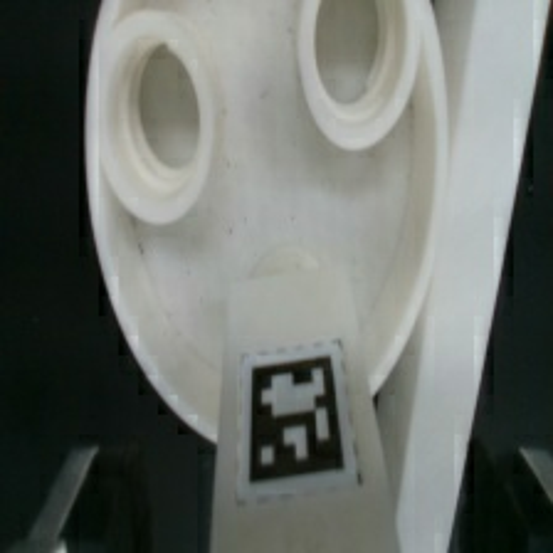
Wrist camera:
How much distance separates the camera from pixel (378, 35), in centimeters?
Roughly 12.6 cm
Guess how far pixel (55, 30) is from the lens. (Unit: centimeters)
Roughly 12.9 cm
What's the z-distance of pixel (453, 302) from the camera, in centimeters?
Roughly 12.3 cm
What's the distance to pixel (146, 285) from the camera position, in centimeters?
Roughly 13.4 cm
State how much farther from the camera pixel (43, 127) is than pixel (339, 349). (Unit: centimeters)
Roughly 3.5 cm
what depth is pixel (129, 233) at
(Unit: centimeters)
Roughly 12.8 cm
